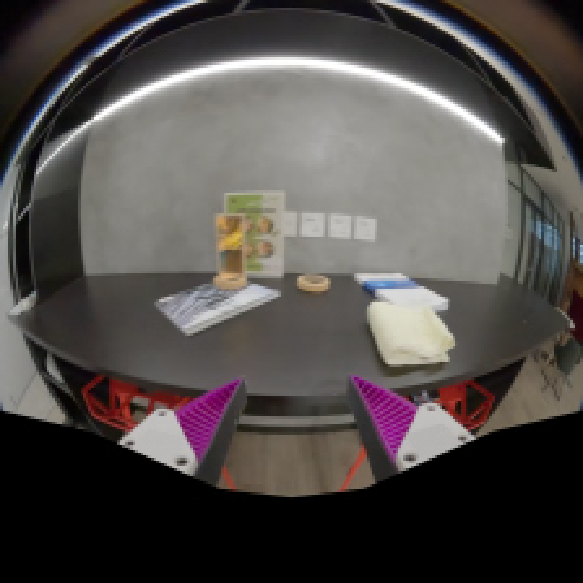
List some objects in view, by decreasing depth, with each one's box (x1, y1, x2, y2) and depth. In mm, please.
- magazine: [224, 190, 286, 278], 740 mm
- blue and white book: [354, 273, 448, 312], 708 mm
- round wooden object: [297, 276, 331, 294], 698 mm
- round wooden object: [213, 273, 247, 292], 666 mm
- magazine: [375, 286, 448, 312], 631 mm
- red metal chair: [435, 380, 495, 432], 573 mm
- magazine: [154, 284, 281, 336], 541 mm
- cream folded cloth: [367, 302, 455, 367], 404 mm

